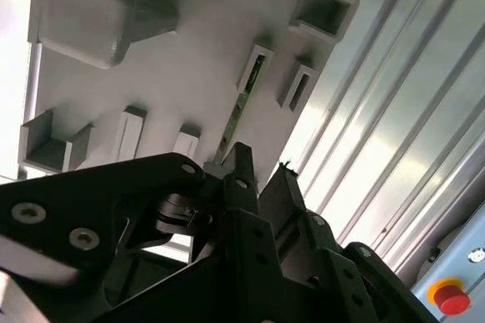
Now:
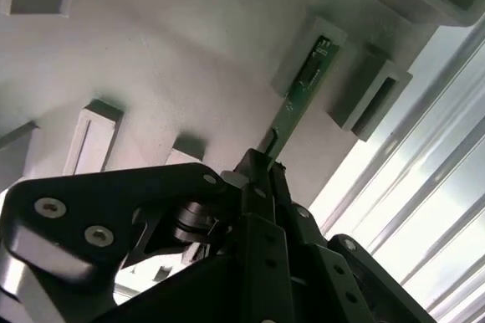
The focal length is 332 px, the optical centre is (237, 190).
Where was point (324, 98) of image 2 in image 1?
[273, 89]
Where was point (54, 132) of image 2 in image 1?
[104, 129]
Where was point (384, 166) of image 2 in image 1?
[324, 131]
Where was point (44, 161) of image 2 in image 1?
[99, 149]
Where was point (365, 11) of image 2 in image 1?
[289, 33]
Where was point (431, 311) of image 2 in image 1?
[383, 239]
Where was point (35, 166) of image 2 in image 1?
[93, 152]
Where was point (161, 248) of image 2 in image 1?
on the gripper
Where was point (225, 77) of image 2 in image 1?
[208, 83]
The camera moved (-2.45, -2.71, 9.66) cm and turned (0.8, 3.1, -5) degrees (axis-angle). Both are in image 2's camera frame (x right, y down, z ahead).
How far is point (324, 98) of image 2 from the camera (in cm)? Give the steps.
Same point in image 1: (273, 89)
Lens distortion: small
With the camera's turn undone = (273, 89) rotated by (-0.8, -3.1, 5) degrees = (263, 97)
Disparity in x = 263 - 324 = -61 px
Pixels from centre = 263 - 237 = 26 px
Depth = (focal length * move right - pixels from centre * move ahead) / disparity = (332 * (-2.45) - 26 * 9.66) / (-61) = (-813.4 - 251.16) / (-61) = -1064.56 / (-61) = 17.5 cm
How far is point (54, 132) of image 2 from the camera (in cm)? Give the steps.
Same point in image 1: (104, 129)
Lens distortion: small
With the camera's turn undone = (104, 129) rotated by (-0.8, -3.1, 5) degrees = (89, 120)
Disparity in x = 89 - 54 = 35 px
Pixels from centre = 89 - 237 = -148 px
Depth = (focal length * move right - pixels from centre * move ahead) / disparity = (332 * (-2.45) - (-148) * 9.66) / 35 = (-813.4 - (-1429.68)) / 35 = 616.28 / 35 = 17.6 cm
